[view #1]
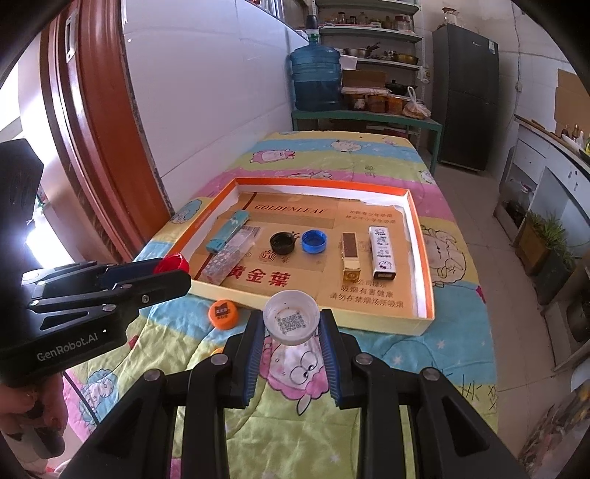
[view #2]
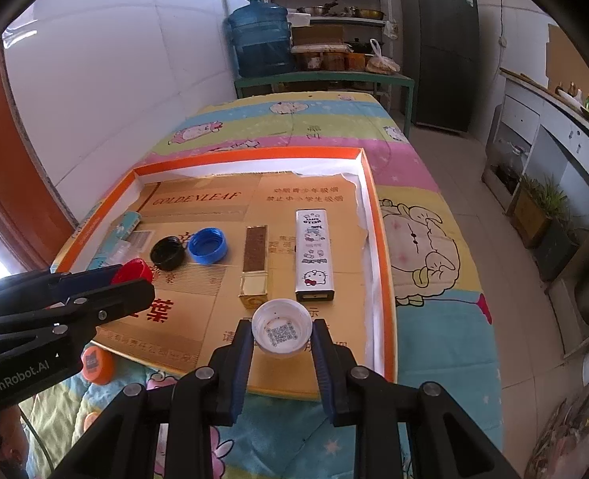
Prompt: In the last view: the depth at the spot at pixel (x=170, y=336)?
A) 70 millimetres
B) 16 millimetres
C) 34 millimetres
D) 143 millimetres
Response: D

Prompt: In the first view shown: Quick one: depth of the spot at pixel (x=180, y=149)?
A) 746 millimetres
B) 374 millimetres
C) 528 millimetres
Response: B

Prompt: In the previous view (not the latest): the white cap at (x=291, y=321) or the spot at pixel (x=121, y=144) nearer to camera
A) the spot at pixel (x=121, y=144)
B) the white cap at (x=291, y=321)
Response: B

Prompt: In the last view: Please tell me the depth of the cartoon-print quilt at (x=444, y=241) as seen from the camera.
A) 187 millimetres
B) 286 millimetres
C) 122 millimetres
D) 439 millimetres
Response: A

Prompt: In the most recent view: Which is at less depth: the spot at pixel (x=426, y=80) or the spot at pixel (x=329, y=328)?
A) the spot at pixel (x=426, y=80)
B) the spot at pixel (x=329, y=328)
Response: B

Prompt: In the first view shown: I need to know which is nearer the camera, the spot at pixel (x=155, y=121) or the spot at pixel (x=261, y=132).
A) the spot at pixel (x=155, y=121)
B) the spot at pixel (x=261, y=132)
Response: A

